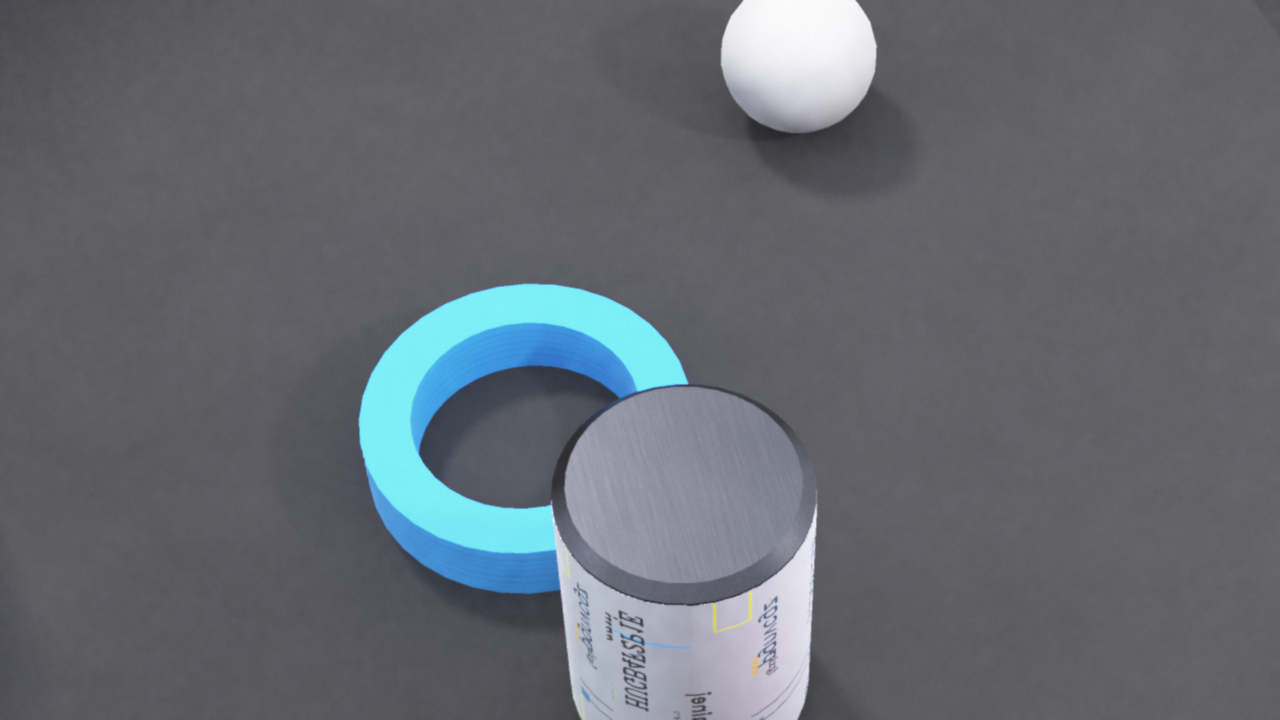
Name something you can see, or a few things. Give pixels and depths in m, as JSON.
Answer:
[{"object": "can", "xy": [686, 558], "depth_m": 0.641}]

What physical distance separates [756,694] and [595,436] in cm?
9.1

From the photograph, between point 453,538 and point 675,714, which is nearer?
point 675,714

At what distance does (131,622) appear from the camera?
76.3cm

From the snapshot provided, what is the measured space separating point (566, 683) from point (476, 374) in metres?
0.125

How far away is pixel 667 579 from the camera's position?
2.089 feet

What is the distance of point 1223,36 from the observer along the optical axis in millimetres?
907

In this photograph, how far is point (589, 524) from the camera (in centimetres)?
64.8

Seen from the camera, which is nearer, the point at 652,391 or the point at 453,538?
the point at 652,391

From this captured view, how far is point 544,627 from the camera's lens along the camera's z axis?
29.80 inches

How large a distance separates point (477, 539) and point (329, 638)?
58 mm

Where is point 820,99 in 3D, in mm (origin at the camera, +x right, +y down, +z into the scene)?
(65, -93, 848)

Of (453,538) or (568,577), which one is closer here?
(568,577)

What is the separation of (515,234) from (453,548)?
150 millimetres

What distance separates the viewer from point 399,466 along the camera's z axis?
0.767m

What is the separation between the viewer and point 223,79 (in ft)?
2.986

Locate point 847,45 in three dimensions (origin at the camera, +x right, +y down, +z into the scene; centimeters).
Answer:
(7.4, -11.2, 84.5)

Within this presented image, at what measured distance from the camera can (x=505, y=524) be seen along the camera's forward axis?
29.62 inches
